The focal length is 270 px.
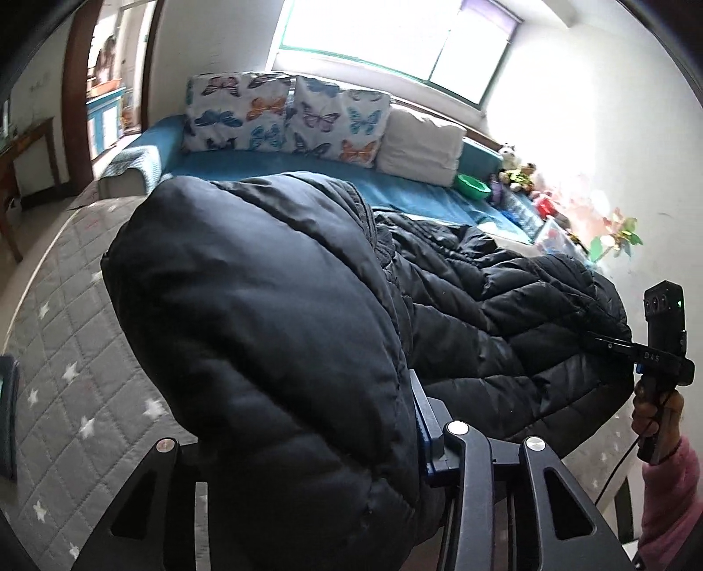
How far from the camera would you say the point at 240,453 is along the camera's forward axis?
0.160 feet

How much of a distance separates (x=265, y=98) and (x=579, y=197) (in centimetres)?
227.4

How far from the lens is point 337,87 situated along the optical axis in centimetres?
135.1

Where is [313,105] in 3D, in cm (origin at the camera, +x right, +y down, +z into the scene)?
(-27.8, -130.1, 140.3)

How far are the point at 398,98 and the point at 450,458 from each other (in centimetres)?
261.0

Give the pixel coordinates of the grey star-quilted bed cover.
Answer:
(66, 334)

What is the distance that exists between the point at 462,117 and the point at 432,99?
39.9 centimetres

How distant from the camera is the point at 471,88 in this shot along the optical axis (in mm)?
2051

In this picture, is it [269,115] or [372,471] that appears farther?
[269,115]

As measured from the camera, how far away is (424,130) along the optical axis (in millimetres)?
1670

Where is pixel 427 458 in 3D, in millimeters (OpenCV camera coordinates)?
(20, 43, 66)

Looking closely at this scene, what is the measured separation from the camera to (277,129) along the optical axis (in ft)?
4.771

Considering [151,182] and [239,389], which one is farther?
[151,182]

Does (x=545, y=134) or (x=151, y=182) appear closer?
(x=151, y=182)

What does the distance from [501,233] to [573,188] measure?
792 mm

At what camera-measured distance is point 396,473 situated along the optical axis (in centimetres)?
6.3

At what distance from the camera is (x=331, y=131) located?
5.015 ft

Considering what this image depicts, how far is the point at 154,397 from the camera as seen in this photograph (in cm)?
24.8
